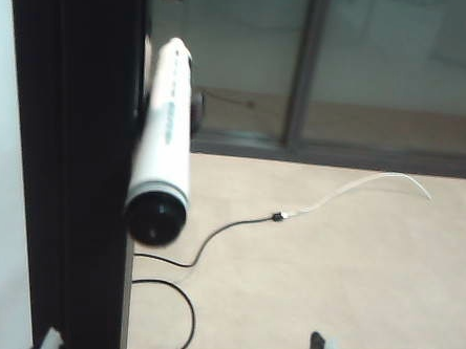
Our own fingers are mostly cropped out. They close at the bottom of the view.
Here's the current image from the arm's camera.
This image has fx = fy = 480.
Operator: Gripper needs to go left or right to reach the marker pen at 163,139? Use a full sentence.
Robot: To grasp the marker pen at 163,139, the jaws have to slide left.
